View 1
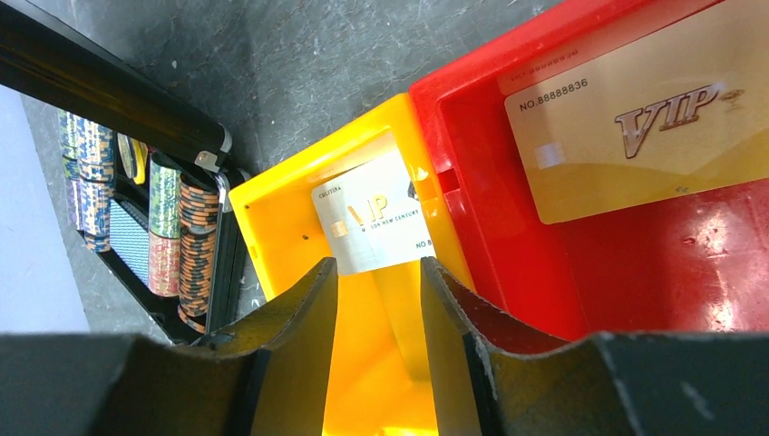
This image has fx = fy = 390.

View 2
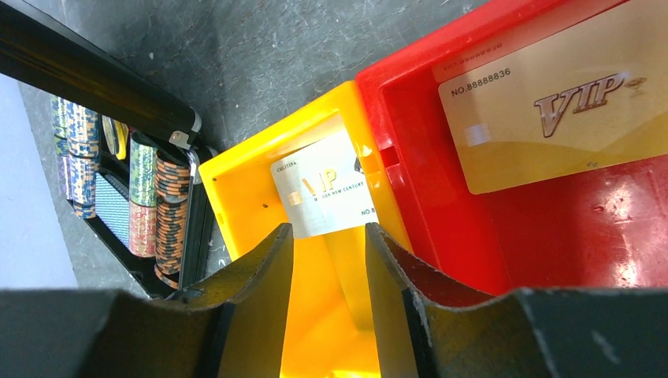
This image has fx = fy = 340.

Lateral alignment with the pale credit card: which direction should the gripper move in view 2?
right

